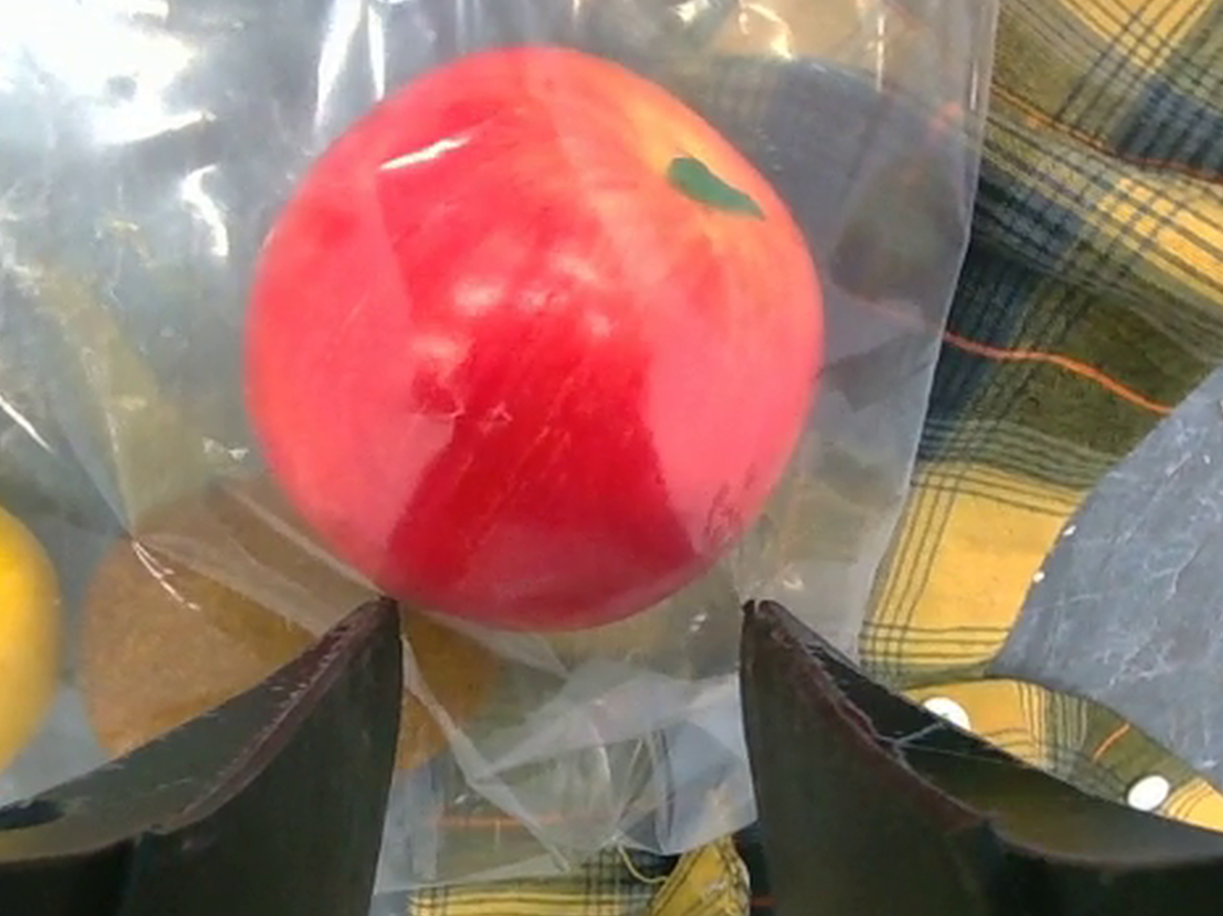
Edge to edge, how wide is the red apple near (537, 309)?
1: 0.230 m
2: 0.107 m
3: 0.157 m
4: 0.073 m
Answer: 4
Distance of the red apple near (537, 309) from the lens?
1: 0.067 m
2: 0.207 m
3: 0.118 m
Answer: 3
